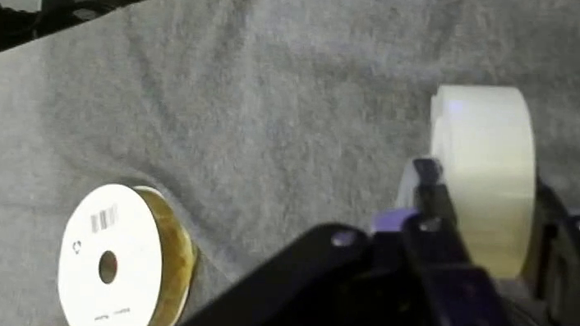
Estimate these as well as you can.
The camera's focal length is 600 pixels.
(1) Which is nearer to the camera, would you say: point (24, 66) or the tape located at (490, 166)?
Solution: the tape located at (490, 166)
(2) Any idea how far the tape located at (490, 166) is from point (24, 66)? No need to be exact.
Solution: approximately 459 mm
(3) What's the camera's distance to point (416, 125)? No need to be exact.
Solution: approximately 292 mm
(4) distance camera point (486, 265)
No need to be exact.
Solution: approximately 154 mm
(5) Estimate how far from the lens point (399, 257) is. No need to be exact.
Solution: approximately 121 mm
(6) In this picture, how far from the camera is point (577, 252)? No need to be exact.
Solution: approximately 117 mm
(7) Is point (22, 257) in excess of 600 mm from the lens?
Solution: no
